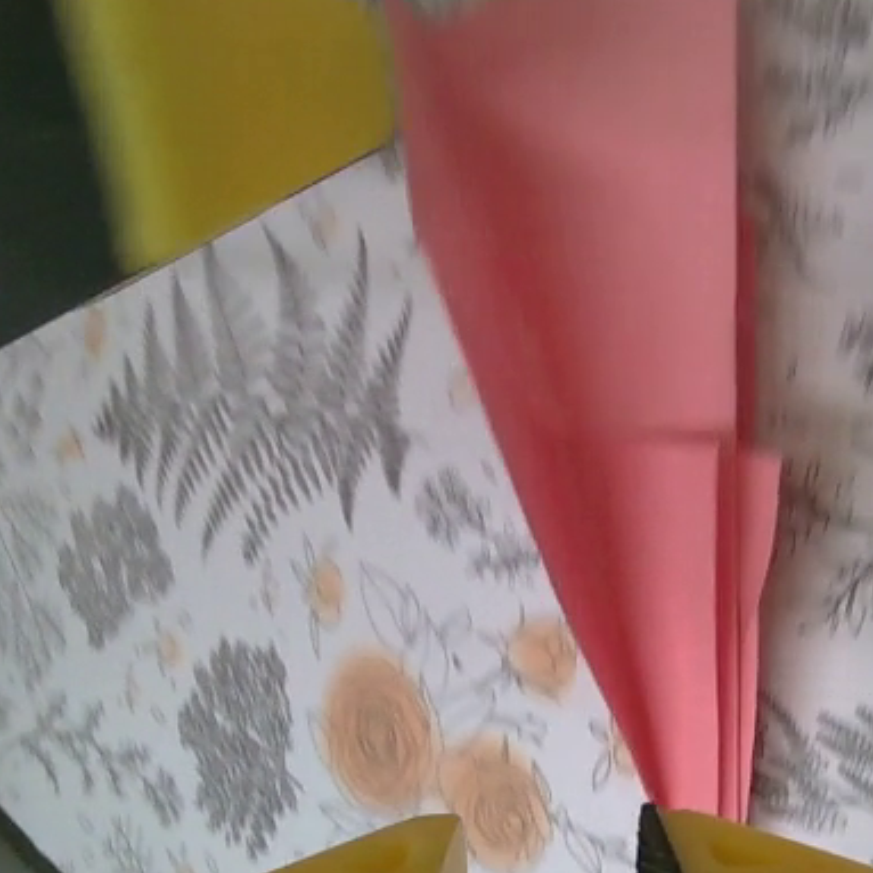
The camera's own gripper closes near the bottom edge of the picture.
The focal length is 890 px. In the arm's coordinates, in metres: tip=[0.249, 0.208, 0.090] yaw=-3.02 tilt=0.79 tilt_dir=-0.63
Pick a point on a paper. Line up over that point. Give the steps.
Paper: pixel (568, 108)
Where the gripper would land: (830, 729)
Gap right in the picture ≈ -0.046 m
Gap up in the picture ≈ 0.128 m
Picture right, in the arm's axes = (cos(yaw), sin(yaw)) = (cos(-3.02), sin(-3.02)) = (-0.993, -0.121)
Picture up, in the arm's axes = (-sin(yaw), cos(yaw)) = (0.121, -0.993)
Move = gap right × picture right + gap up × picture up = -0.046 × (-0.993, -0.121) + 0.128 × (0.121, -0.993) = (0.061, -0.122) m
Goal = tip + move = (0.249, 0.208) + (0.061, -0.122) = (0.310, 0.086) m
Distance to move = √(0.061² + (-0.122)²) = 0.136 m
Lined up before the move (within 0.02 m)? 0.136 ≥ 0.02, so no
